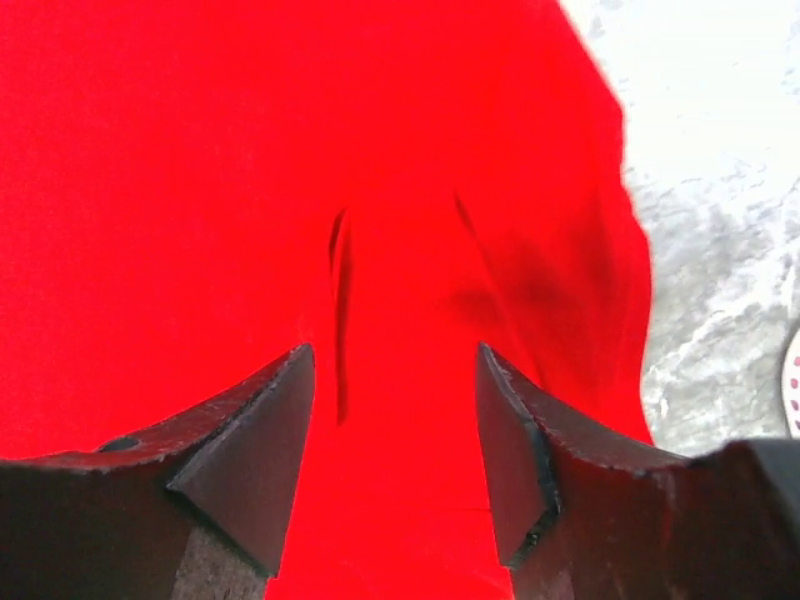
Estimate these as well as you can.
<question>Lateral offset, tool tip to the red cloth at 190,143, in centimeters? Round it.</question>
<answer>10 cm left or so.</answer>
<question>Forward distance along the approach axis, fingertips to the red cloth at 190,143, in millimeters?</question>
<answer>Roughly 122 mm ahead of the tips.</answer>
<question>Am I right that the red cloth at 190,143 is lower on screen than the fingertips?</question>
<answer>No.</answer>
